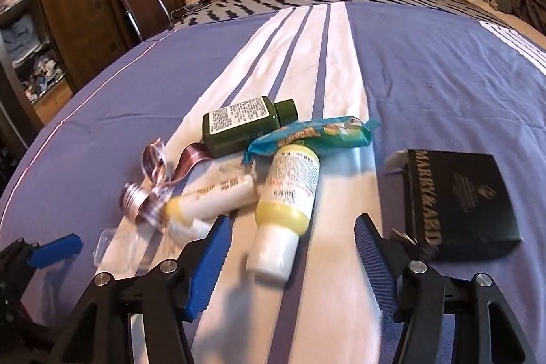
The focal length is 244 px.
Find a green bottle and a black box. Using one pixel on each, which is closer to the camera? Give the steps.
Green bottle: pixel (245, 127), depth ≈ 19.1 cm
Black box: pixel (463, 200), depth ≈ 11.1 cm
Depths: 11.1 < 19.1
Closer to the camera: black box
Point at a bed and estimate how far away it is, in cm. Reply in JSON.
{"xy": [430, 66], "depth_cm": 27.4}
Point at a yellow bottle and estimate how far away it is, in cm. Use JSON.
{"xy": [286, 200], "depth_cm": 12.9}
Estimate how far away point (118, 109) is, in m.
0.326
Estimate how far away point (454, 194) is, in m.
0.115
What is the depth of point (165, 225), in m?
0.156
